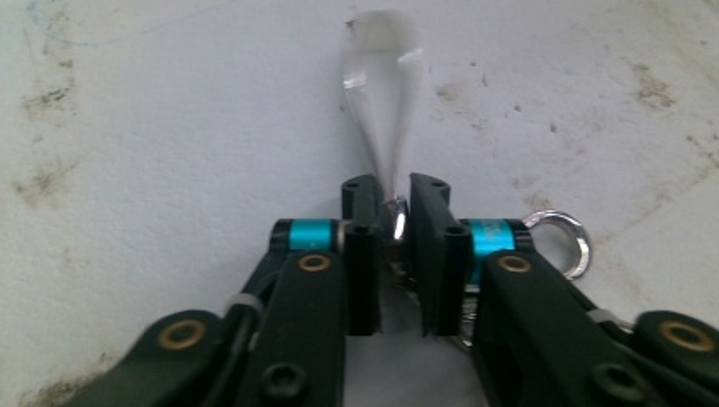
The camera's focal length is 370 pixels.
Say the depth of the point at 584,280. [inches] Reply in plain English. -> The depth of the point at 584,280 is 4.2 inches.
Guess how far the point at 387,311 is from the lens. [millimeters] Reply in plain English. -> The point at 387,311 has a depth from the camera of 95 millimeters.
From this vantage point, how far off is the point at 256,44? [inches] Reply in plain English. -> The point at 256,44 appears at a camera distance of 5.9 inches.
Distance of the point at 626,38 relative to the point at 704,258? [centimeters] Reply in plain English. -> The distance of the point at 704,258 from the point at 626,38 is about 9.3 centimeters.
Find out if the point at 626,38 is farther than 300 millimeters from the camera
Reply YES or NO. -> NO.
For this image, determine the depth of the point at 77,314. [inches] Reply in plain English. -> The camera is separated from the point at 77,314 by 4.1 inches.
